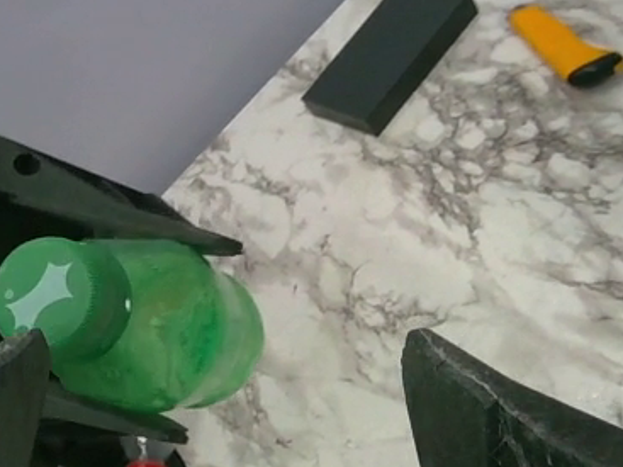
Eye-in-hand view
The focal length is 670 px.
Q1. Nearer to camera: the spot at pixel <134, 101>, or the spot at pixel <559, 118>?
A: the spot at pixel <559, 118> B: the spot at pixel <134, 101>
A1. A: the spot at pixel <559, 118>

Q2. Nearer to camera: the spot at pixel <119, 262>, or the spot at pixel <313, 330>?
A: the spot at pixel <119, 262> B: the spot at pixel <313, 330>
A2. A: the spot at pixel <119, 262>

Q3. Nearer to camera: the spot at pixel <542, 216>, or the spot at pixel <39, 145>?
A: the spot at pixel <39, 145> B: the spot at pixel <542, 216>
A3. B: the spot at pixel <542, 216>

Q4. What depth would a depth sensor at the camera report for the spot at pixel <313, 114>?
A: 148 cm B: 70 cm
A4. B: 70 cm

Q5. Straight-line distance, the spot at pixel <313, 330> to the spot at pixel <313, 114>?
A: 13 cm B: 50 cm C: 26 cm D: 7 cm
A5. C: 26 cm

